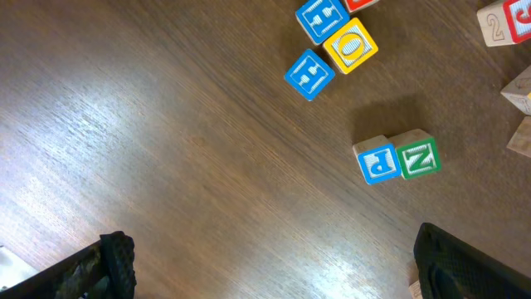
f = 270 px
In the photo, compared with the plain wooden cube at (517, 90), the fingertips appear lower.
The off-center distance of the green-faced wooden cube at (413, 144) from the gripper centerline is 12.0 centimeters right.
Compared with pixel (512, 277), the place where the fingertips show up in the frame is higher.
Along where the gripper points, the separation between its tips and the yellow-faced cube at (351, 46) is 14.8 centimeters.
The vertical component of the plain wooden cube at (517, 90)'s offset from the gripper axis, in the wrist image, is 2.3 centimeters up.
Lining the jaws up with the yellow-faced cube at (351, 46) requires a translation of 6.5 centimeters right and 5.3 centimeters up.
